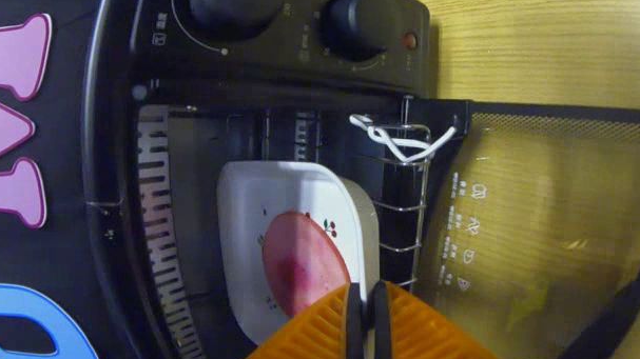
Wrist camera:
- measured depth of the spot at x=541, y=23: 13.1 cm
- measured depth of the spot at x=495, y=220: 16.3 cm
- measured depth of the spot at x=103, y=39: 7.8 cm
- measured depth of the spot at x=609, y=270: 11.3 cm
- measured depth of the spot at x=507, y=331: 15.6 cm
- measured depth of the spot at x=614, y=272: 11.2 cm
